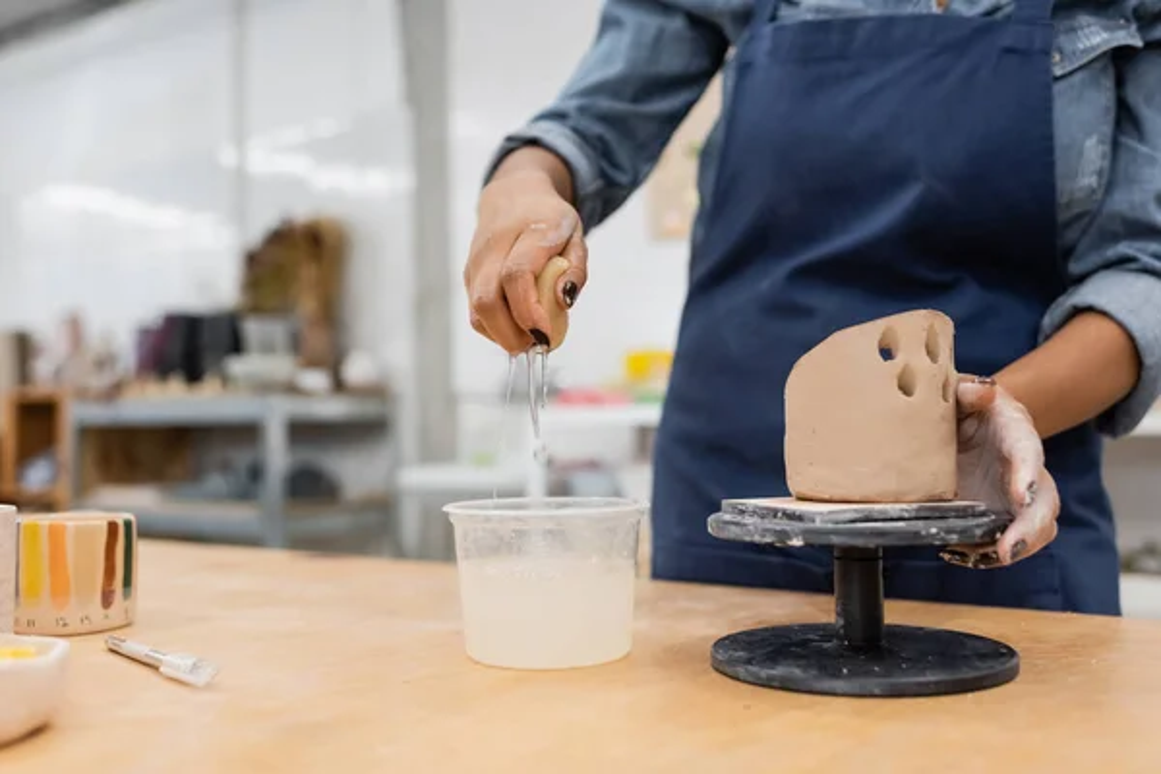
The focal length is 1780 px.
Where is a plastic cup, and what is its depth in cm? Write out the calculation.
Position in the image: (546, 579)
Endpoints: (459, 583), (635, 575)
Size in the image = √((635 - 459)² + (583 - 575)²) = 176 px
Real size ≈ 10.8 cm
Depth = focal length × real size / size in the image = 1780 × 10.8 / 176 = 109.2 cm
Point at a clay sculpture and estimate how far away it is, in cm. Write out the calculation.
Position in the image: (875, 415)
Endpoints: (827, 500), (931, 312)
Size in the image = √((931 - 827)² + (500 - 312)²) = 215 px
Real size ≈ 12.8 cm
Depth = focal length × real size / size in the image = 1780 × 12.8 / 215 = 106.0 cm
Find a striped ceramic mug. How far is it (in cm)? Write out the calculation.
Position in the image: (76, 573)
Endpoints: (16, 631), (132, 517)
Size in the image = √((132 - 16)² + (631 - 517)²) = 163 px
Real size ≈ 10.7 cm
Depth = focal length × real size / size in the image = 1780 × 10.7 / 163 = 116.8 cm
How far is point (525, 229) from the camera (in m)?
1.217
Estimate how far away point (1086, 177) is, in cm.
136.9
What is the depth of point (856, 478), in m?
1.062
